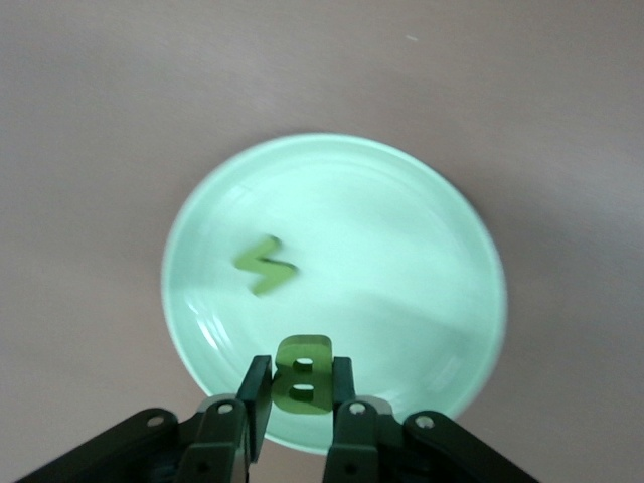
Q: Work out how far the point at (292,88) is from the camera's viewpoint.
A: Roughly 22.6 cm from the viewpoint.
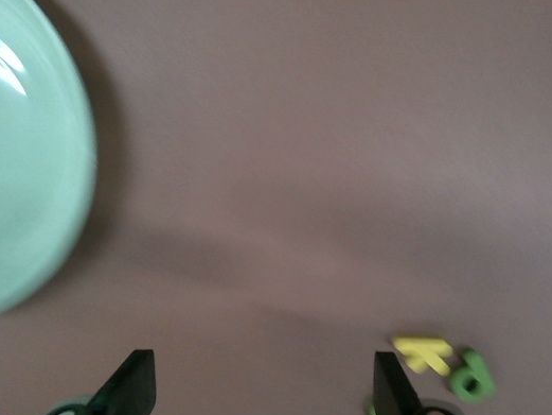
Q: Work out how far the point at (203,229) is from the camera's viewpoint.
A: Roughly 24.3 cm from the viewpoint.
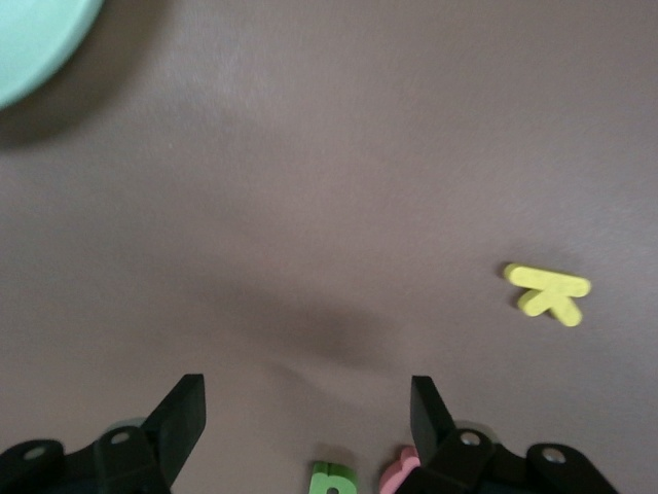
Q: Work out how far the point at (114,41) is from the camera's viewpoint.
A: Roughly 17.5 cm from the viewpoint.
